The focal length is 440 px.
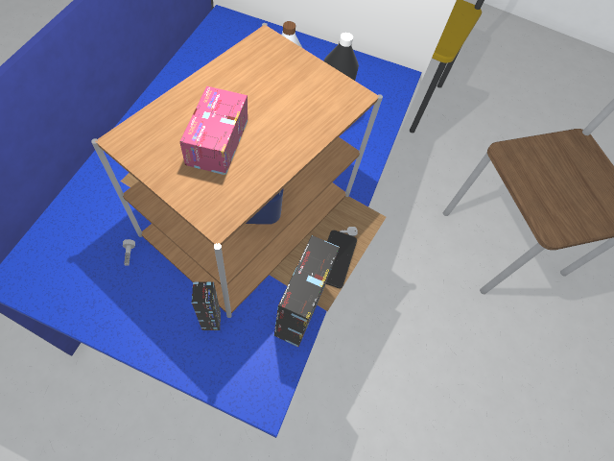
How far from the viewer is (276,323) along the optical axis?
895 millimetres

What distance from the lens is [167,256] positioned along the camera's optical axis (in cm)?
103.7

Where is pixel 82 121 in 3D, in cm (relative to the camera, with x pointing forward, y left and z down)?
(113.0, 60.2, -29.1)

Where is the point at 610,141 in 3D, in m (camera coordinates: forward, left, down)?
(2.340, -1.549, -0.454)

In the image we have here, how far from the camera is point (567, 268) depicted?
1892mm

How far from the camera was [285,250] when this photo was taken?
3.543ft

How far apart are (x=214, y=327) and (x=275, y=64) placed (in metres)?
0.577

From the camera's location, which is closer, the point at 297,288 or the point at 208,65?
the point at 297,288

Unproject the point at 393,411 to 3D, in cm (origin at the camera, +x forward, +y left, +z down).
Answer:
(158.6, -30.8, 64.8)

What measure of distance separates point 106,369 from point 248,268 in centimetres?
87.1

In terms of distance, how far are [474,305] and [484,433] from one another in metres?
0.476

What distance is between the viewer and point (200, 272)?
1.028 metres

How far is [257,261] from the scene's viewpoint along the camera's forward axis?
1057 millimetres

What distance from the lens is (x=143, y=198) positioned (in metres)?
0.910

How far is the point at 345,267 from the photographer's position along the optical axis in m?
1.076

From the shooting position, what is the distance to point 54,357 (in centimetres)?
153.9

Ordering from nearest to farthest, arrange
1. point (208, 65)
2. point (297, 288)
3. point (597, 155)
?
point (297, 288), point (208, 65), point (597, 155)

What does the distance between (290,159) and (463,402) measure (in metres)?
1.283

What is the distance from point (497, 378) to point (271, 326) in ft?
3.625

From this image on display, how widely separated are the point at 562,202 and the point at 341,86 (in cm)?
104.5

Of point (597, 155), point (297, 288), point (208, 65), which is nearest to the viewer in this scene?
point (297, 288)
